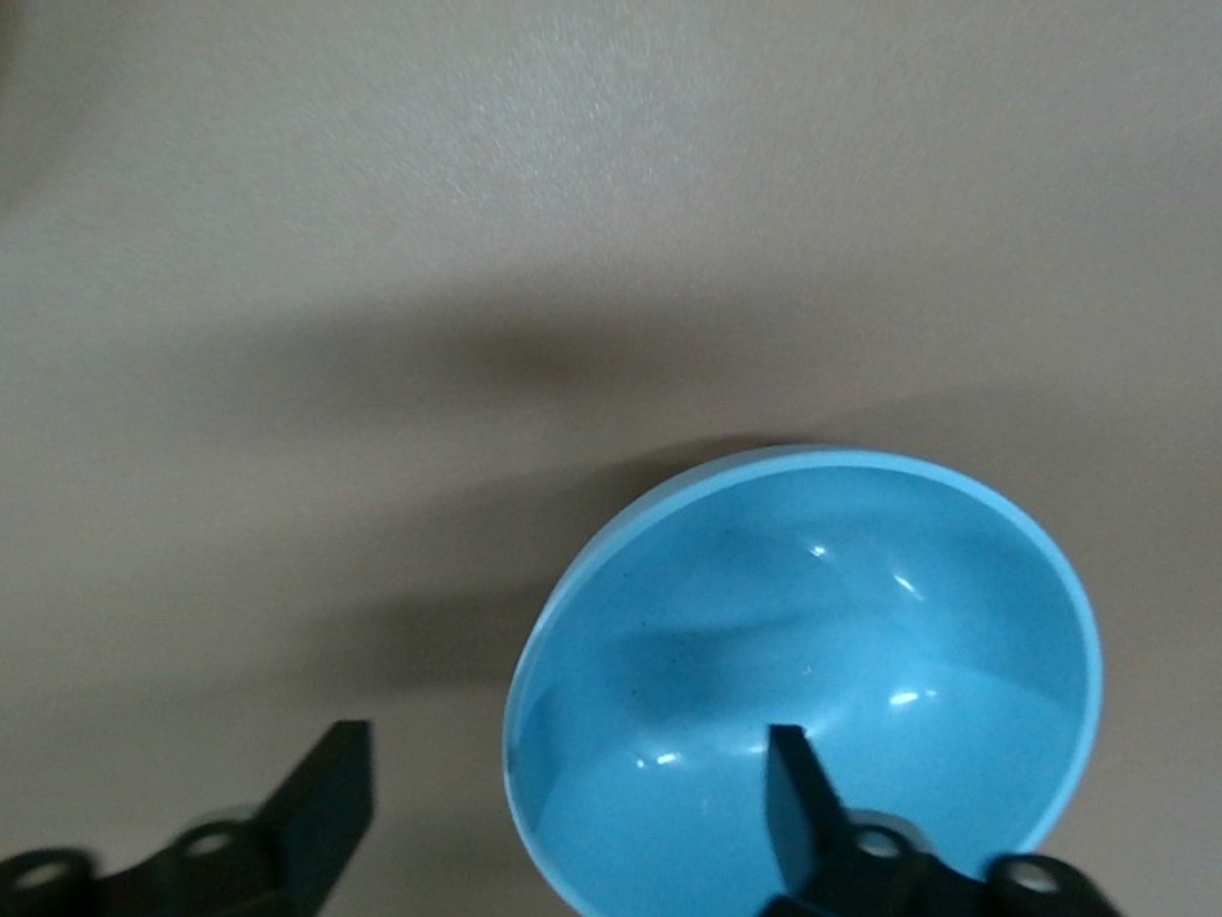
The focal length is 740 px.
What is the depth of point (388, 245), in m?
0.17
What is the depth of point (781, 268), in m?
0.18
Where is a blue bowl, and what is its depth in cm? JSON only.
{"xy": [841, 612], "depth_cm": 19.7}
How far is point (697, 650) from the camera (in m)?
0.20
